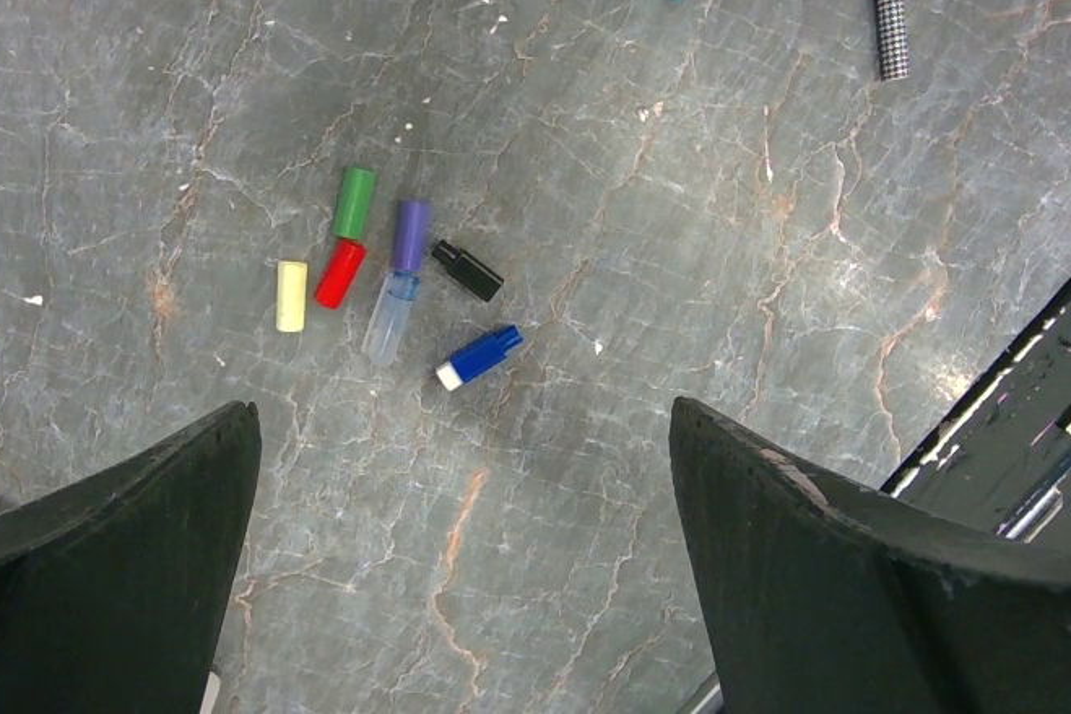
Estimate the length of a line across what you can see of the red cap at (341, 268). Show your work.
Physical size ≈ 3.3 cm
Edge pixels: (322, 306), (355, 241)
Apparent size = sqrt((355 - 322)^2 + (306 - 241)^2) = 73 px
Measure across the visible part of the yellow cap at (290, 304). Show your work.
Physical size ≈ 3.2 cm
Edge pixels: (290, 332), (292, 261)
Apparent size = sqrt((292 - 290)^2 + (332 - 261)^2) = 71 px
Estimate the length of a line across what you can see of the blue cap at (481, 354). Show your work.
Physical size ≈ 4.3 cm
Edge pixels: (439, 382), (520, 330)
Apparent size = sqrt((520 - 439)^2 + (382 - 330)^2) = 96 px
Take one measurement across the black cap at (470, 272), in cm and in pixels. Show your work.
Physical size ≈ 3.4 cm
Edge pixels: (432, 246), (496, 291)
Apparent size = sqrt((496 - 432)^2 + (291 - 246)^2) = 78 px
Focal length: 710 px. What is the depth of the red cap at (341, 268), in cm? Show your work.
Depth = focal length * physical size / apparent size = 710 * 3.3 / 73 = 32.1 cm
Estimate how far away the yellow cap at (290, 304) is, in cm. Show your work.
Depth = focal length * physical size / apparent size = 710 * 3.2 / 71 = 32.0 cm
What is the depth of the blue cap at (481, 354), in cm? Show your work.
Depth = focal length * physical size / apparent size = 710 * 4.3 / 96 = 31.8 cm
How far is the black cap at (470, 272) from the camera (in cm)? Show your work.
Depth = focal length * physical size / apparent size = 710 * 3.4 / 78 = 30.9 cm
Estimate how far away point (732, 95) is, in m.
0.312
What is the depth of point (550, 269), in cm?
32.2
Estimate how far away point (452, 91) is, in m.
0.306
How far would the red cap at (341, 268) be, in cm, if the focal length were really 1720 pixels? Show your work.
Depth = focal length * physical size / apparent size = 1720 * 3.3 / 73 = 77.8 cm
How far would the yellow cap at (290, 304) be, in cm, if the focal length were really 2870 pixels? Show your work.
Depth = focal length * physical size / apparent size = 2870 * 3.2 / 71 = 129.4 cm
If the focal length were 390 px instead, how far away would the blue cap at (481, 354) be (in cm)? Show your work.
Depth = focal length * physical size / apparent size = 390 * 4.3 / 96 = 17.5 cm
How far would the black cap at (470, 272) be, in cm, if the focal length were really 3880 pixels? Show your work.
Depth = focal length * physical size / apparent size = 3880 * 3.4 / 78 = 169.1 cm
